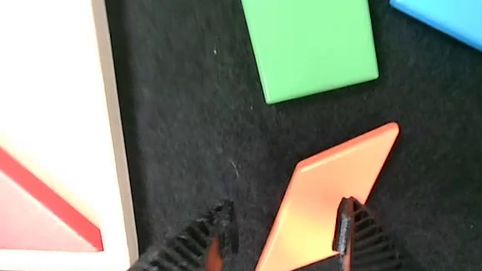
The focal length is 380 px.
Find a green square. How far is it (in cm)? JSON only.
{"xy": [306, 12], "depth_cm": 11.1}
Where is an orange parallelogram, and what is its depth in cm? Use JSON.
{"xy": [343, 171], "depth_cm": 13.1}
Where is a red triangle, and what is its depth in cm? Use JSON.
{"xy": [37, 220], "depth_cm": 14.0}
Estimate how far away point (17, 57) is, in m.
0.125
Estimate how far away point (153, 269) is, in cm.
9.6
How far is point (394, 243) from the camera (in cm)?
10.5
